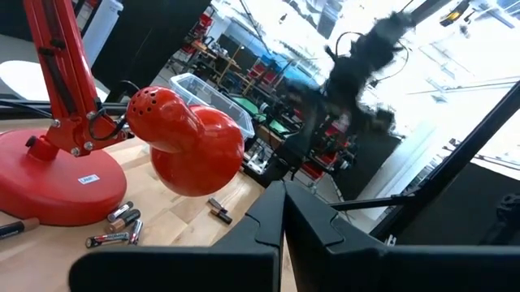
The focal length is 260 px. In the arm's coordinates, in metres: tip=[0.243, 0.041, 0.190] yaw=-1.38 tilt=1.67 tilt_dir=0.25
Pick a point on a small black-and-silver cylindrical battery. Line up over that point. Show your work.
Small black-and-silver cylindrical battery: pixel (114, 215)
Where the gripper would land: below the image
Error right in the image ~ -0.092 m
Error up in the image ~ 0.184 m
Image right, in the arm's axes = (cos(yaw), sin(yaw)) = (cos(-1.38), sin(-1.38)) = (0.190, -0.982)
Image up, in the arm's axes = (-sin(yaw), cos(yaw)) = (0.982, 0.190)
Move = error right * image right + error up * image up = -0.092 * (0.190, -0.982) + 0.184 * (0.982, 0.190) = (0.163, 0.125) m
Goal = tip + move = (0.243, 0.041) + (0.163, 0.125) = (0.406, 0.166) m
Distance to move = sqrt(0.163**2 + 0.125**2) = 0.205 m
Lined up before moving (within 0.02 m)? 0.205 >= 0.02, so no
